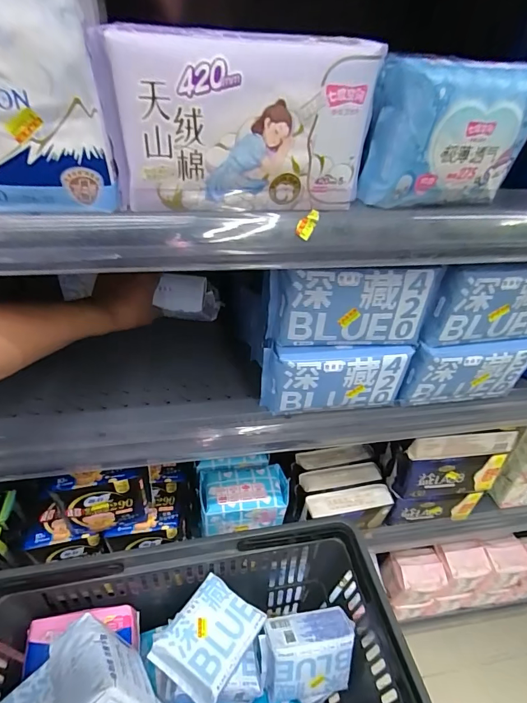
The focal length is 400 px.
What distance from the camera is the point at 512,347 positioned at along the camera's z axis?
466 mm

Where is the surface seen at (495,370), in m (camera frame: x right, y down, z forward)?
(0.271, 0.026, 0.474)

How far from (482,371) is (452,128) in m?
0.274

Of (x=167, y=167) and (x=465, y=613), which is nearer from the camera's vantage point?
(x=167, y=167)

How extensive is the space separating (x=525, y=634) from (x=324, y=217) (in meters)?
1.286

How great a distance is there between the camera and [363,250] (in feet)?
1.127

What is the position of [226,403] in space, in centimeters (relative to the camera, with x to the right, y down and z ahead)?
(-4.7, 6.8, 49.1)

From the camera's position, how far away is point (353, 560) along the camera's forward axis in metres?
0.498

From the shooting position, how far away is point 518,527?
29.34 inches

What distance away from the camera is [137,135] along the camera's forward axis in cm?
28.1

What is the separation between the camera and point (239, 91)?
0.900 feet

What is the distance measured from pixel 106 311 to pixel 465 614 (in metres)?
1.043

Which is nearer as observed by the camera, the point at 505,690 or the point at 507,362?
the point at 507,362

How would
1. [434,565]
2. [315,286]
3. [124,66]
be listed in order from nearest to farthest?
[124,66], [315,286], [434,565]

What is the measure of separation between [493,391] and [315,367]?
0.811 ft

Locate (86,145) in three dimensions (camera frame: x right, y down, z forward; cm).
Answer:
(-11.7, -13.3, 27.6)

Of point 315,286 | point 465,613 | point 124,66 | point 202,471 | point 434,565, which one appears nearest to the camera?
point 124,66

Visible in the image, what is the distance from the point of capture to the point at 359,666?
46.1 cm

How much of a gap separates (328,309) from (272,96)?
0.620 ft

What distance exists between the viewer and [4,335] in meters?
0.345

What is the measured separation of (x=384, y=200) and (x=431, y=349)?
7.31 inches

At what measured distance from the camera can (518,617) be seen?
3.425 feet

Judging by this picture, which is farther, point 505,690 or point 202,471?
point 505,690
